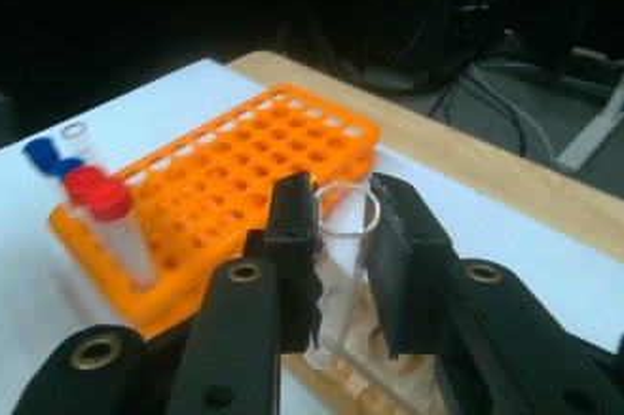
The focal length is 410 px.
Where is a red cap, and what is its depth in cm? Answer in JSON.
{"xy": [109, 199], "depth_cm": 18.9}
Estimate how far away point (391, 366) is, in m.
0.17
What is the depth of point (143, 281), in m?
0.23
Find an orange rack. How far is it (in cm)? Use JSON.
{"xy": [200, 182], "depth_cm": 30.9}
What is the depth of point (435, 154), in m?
0.43
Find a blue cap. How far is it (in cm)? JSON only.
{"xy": [40, 152], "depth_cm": 22.6}
